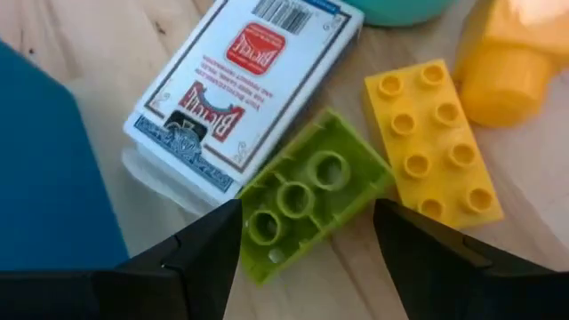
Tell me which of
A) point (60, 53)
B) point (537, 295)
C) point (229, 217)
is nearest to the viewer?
point (537, 295)

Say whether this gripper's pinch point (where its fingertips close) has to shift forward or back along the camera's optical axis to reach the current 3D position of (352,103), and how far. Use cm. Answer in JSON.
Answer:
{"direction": "forward", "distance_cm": 2.3}

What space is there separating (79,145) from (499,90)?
180 mm

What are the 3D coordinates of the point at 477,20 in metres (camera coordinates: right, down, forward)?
(0.078, -0.058, 0.115)

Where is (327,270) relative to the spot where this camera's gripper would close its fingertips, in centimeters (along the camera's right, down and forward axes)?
(0.7, 2.6, 0.9)

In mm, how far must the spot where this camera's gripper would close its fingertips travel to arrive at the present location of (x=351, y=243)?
24

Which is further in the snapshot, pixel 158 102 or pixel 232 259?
pixel 158 102

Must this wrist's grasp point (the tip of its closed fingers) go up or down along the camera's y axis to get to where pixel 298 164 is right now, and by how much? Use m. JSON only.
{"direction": "up", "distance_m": 0.019}

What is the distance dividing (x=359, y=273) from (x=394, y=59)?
98 mm

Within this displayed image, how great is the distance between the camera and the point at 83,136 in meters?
0.144

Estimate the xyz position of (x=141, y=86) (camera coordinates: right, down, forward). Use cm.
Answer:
(-7.7, -4.1, 15.3)

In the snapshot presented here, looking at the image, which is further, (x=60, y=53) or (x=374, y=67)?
(x=60, y=53)

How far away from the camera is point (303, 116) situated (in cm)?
13.3

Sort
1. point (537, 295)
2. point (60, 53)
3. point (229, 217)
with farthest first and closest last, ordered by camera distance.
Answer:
1. point (60, 53)
2. point (229, 217)
3. point (537, 295)

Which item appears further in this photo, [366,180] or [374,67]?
[374,67]

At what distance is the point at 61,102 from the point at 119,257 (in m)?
0.083

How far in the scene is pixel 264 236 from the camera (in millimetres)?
106

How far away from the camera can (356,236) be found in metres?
0.120

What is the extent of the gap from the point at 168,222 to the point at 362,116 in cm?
10.2

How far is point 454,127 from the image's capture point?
0.342ft

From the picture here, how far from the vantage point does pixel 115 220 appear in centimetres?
13.5

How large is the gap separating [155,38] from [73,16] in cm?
6.1

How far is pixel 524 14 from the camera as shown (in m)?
0.099

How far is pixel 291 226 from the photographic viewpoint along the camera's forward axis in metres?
0.106

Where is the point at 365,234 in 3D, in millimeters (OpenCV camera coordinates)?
(33, 30, 119)

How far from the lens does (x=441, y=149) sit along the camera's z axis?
0.340 ft

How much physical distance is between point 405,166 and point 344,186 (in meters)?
0.023
